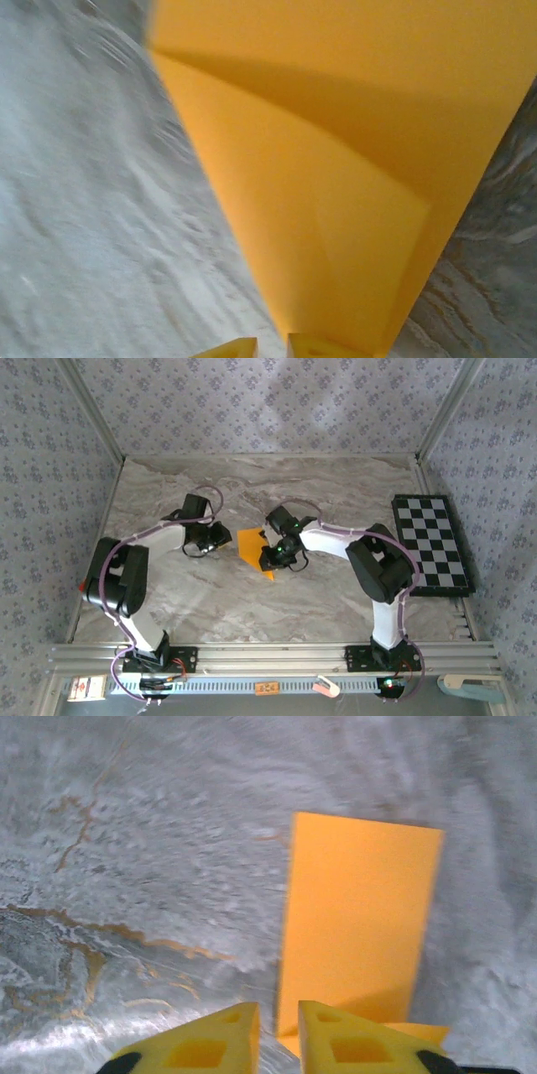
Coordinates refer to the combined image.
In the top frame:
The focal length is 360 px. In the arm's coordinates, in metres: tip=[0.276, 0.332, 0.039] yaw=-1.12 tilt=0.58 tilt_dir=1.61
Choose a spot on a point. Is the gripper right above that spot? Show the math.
Point: pixel (342, 162)
Spot straight below the gripper: (292, 334)
Error right in the picture ~ 0.014 m
Error up in the picture ~ 0.049 m
Picture right, in the arm's axes = (cos(yaw), sin(yaw)) = (cos(-1.12), sin(-1.12)) = (0.436, -0.900)
Picture up, in the arm's axes = (-sin(yaw), cos(yaw)) = (0.900, 0.436)
Move = error right * picture right + error up * picture up = 0.014 * (0.436, -0.900) + 0.049 * (0.900, 0.436) = (0.050, 0.009) m
New position = tip + move = (0.276, 0.332) + (0.050, 0.009) = (0.326, 0.341) m
Length of the move = sqrt(0.050**2 + 0.009**2) = 0.051 m
Lined up (within 0.02 m)? 0.051 >= 0.02, so no
